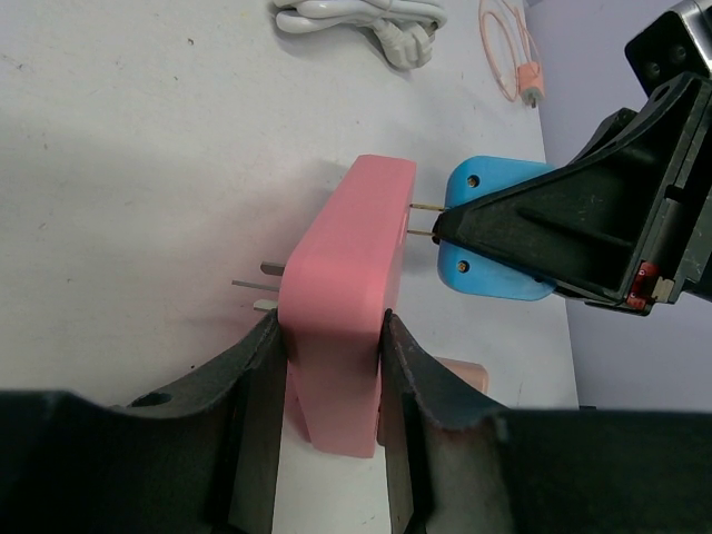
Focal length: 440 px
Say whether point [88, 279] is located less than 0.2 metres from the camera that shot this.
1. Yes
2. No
1
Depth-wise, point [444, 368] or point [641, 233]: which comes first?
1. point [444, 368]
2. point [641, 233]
1
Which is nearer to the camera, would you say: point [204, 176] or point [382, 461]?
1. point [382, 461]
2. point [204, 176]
2
